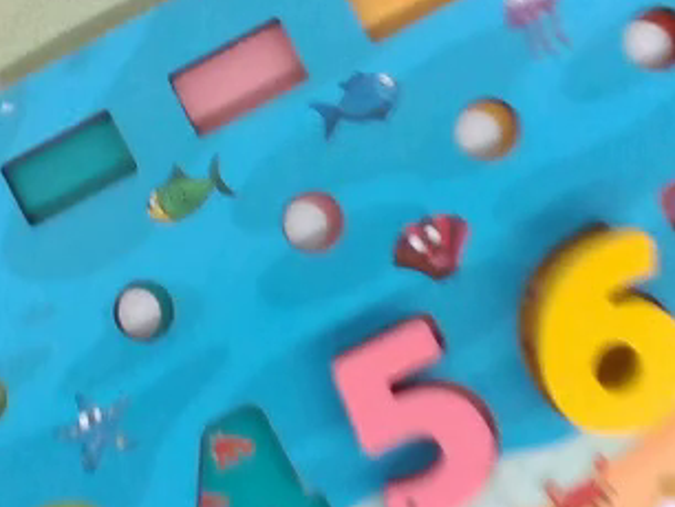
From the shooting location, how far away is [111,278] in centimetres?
26.6

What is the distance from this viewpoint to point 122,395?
0.872ft

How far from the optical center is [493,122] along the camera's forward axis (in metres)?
0.265

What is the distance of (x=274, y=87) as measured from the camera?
26.8cm

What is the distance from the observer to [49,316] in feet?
0.875

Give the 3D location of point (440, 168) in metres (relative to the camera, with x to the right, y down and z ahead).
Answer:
(0.020, -0.016, 0.263)

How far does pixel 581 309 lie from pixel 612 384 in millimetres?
17

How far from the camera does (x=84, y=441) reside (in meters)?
0.266

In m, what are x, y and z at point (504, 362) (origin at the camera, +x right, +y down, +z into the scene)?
(0.033, 0.021, 0.261)

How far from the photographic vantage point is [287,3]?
266 mm

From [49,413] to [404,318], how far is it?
74mm

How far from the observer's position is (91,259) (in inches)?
10.49

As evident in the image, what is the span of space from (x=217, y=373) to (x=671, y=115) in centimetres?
10.1

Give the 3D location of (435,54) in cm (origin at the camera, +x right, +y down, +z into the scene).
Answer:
(1.9, -3.8, 26.4)

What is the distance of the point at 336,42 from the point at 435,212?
0.038m

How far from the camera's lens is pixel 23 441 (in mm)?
267

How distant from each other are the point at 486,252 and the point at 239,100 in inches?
2.25

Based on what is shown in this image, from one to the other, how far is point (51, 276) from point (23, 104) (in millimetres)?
34
